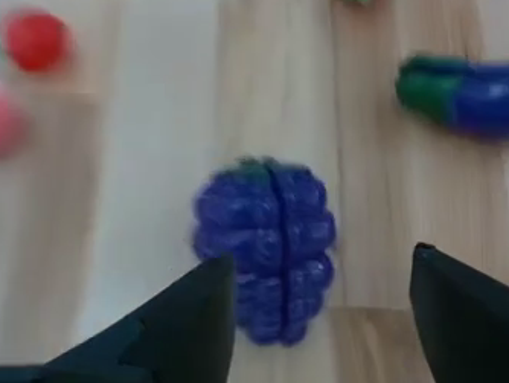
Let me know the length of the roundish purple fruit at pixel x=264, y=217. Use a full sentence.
The real-world length of the roundish purple fruit at pixel x=264, y=217 comes to approximately 2.4 inches.

